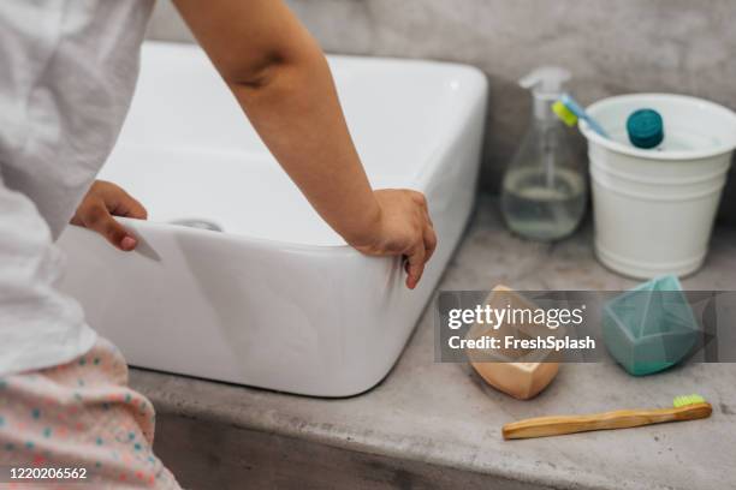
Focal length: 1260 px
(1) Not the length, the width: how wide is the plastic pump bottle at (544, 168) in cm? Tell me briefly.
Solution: Just about 6.7 centimeters.
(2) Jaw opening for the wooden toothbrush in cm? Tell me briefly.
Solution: 1.1 centimeters
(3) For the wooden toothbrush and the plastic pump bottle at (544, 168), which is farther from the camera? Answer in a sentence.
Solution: The plastic pump bottle is further.
